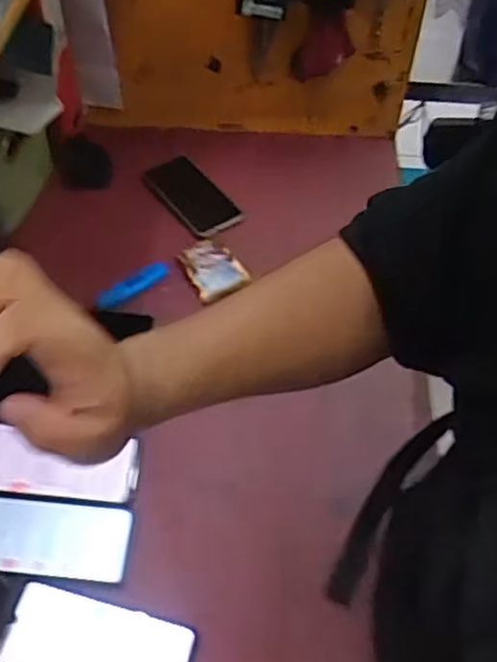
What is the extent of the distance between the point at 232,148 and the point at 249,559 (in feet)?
2.202

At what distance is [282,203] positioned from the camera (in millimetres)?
1170

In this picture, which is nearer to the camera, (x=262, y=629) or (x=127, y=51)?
(x=262, y=629)

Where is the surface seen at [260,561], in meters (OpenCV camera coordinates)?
(0.011, 0.220, 0.674)

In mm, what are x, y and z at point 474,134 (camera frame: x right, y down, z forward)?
(501, -437, 1494)

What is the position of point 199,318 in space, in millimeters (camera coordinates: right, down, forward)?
(-32, -9, 435)

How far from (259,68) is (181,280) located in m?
0.356

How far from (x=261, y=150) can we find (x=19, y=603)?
0.757 meters

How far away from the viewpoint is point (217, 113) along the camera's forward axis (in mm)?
1053

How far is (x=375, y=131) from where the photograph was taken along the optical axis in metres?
1.067

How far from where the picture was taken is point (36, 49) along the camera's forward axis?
0.845 meters

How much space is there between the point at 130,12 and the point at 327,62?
290 millimetres

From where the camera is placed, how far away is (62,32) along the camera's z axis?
848mm

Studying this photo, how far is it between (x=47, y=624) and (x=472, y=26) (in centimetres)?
102.1

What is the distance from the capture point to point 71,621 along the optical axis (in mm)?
628

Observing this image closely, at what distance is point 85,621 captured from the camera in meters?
0.630

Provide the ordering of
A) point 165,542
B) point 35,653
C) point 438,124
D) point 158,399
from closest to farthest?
point 158,399
point 35,653
point 165,542
point 438,124

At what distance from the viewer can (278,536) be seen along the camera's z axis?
0.691 metres

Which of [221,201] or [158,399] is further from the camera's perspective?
[221,201]

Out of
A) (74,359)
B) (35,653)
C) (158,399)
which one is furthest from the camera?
(35,653)

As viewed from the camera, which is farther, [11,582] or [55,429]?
[11,582]

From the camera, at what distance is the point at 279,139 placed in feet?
3.573

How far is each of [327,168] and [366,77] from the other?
0.600ft
